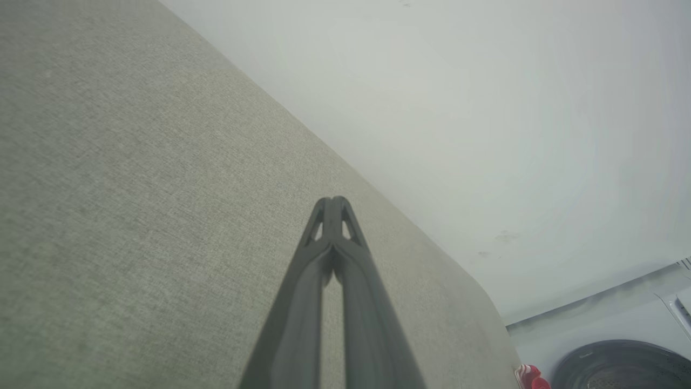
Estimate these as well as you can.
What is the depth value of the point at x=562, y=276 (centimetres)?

92.5 centimetres

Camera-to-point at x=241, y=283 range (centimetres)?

19.1 centimetres

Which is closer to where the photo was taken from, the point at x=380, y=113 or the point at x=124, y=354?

the point at x=124, y=354

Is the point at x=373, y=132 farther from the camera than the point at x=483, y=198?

no

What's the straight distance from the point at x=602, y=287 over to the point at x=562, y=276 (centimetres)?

19.4 centimetres

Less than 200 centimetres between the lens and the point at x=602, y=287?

yes

